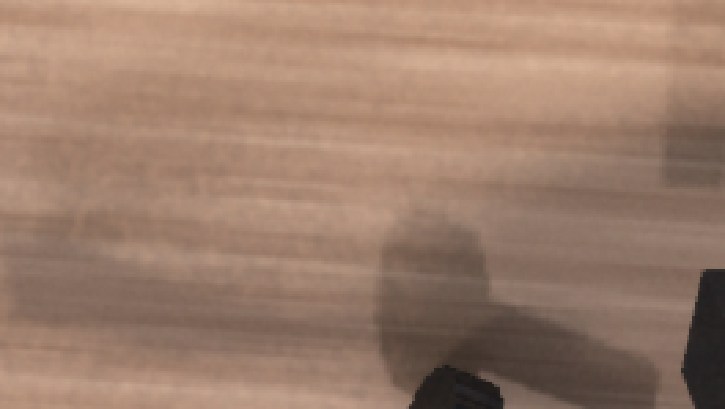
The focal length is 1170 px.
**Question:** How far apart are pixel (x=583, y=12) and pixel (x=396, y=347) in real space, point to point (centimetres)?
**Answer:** 6.0

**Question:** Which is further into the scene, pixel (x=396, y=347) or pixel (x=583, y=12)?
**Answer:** pixel (x=396, y=347)

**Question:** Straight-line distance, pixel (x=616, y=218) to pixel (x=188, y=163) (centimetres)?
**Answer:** 6.0

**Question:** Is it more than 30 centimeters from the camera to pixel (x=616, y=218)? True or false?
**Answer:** False.

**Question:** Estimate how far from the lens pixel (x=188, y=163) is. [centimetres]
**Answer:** 16.1

